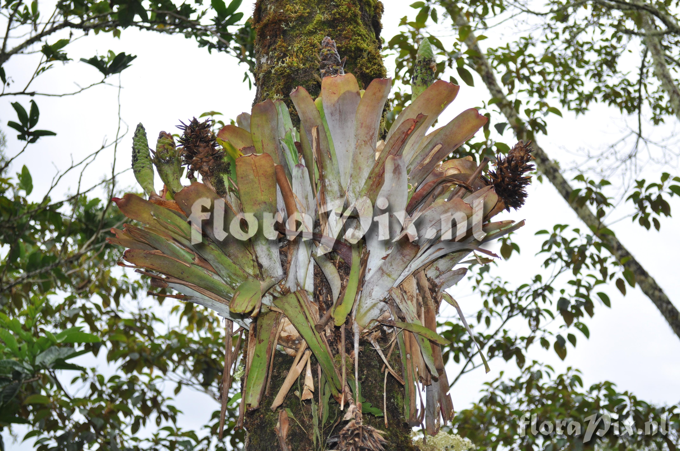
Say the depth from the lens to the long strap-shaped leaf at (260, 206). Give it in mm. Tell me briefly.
Roughly 1110 mm from the viewpoint.

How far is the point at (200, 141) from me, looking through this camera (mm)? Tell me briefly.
Its depth is about 1253 mm.

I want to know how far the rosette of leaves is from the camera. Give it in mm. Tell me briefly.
About 1165 mm from the camera.

